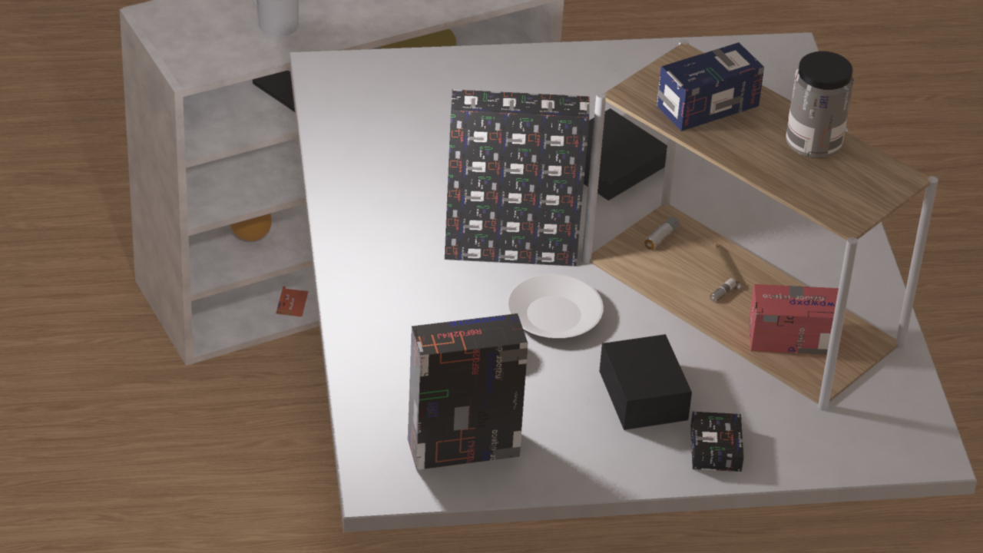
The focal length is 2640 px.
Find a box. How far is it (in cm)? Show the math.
Pixel: (709, 86)
Endpoints: (657, 103), (763, 69)
Span in the image = √((763 - 657)² + (103 - 69)²) = 111 px
Real span ≈ 16.2 cm
Depth = focal length · real span / span in the image = 2640 · 16.2 / 111 = 385.3 cm
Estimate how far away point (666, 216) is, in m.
4.156
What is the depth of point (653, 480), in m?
3.725
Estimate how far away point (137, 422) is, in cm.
510.6
